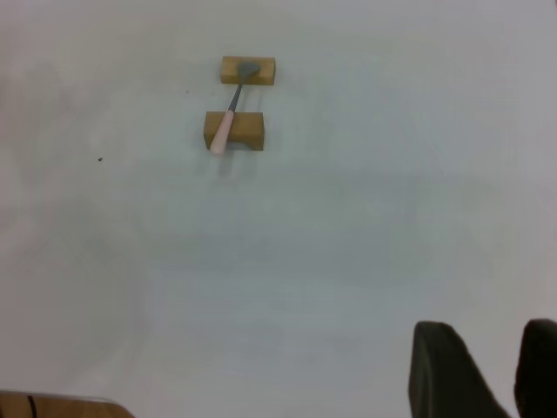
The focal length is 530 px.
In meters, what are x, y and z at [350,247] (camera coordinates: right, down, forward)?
(0.075, 0.034, 0.520)

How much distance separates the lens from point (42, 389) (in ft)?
1.501

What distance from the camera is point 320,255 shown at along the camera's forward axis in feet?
1.694

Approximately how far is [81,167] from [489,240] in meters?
0.425

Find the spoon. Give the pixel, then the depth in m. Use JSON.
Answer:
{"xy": [227, 130], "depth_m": 0.555}

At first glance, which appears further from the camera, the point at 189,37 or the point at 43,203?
the point at 189,37

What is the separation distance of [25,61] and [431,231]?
50.6cm

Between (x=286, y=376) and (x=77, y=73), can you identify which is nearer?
(x=286, y=376)

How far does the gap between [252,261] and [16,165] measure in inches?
10.89

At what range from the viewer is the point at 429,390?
0.095 metres

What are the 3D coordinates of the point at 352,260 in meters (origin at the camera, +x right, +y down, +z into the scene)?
(0.076, 0.046, 0.514)

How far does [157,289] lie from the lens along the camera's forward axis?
1.641ft

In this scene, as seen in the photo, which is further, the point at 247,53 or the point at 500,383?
the point at 247,53

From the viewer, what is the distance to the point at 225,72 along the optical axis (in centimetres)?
61.4

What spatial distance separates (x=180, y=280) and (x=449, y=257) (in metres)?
0.260

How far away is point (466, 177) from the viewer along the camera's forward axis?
0.558 m

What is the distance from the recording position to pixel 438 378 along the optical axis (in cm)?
9.7

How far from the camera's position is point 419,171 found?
1.843ft
